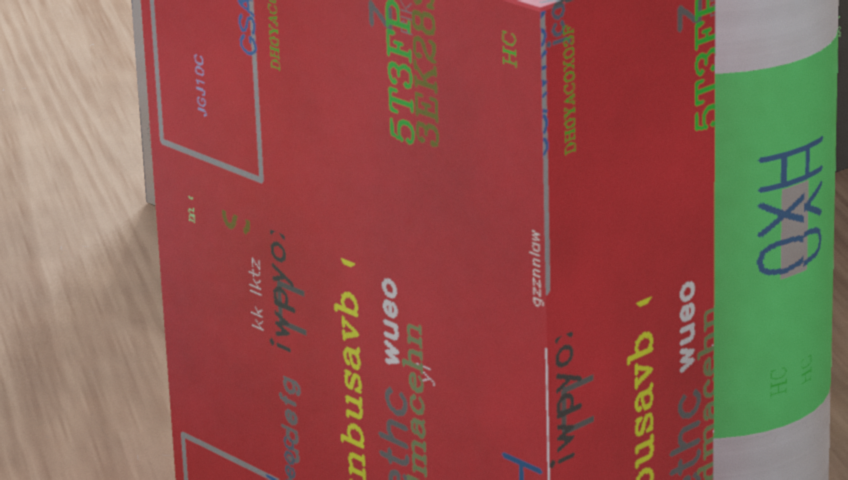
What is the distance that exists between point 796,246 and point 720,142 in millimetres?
43

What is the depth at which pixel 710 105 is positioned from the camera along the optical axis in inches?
30.70

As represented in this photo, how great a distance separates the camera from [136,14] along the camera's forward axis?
1.127 metres

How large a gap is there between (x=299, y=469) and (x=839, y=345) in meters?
0.242

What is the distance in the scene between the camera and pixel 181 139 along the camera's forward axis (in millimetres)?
852

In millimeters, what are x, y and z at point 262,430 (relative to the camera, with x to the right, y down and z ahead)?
(-45, 53, 864)

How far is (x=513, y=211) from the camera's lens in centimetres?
75.6

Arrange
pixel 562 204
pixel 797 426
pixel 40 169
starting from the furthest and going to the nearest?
pixel 40 169, pixel 797 426, pixel 562 204

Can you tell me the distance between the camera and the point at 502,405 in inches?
30.75

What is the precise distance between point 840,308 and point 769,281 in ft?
0.643

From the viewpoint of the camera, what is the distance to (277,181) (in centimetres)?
82.4

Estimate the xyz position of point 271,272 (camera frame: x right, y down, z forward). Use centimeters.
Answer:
(-4.1, 0.9, 83.9)

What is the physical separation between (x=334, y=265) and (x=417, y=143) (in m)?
0.056

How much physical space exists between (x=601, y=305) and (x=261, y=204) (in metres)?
0.111

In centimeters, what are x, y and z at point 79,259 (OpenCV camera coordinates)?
(-12.4, 0.7, 111.1)

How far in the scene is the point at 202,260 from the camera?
2.826 feet

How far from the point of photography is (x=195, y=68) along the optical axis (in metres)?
0.837

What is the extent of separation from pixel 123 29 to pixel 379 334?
559mm

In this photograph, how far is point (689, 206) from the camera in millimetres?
785

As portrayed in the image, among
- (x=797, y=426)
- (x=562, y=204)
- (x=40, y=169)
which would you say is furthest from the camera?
(x=40, y=169)

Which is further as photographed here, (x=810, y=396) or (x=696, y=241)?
(x=810, y=396)

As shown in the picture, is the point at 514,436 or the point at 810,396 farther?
the point at 810,396
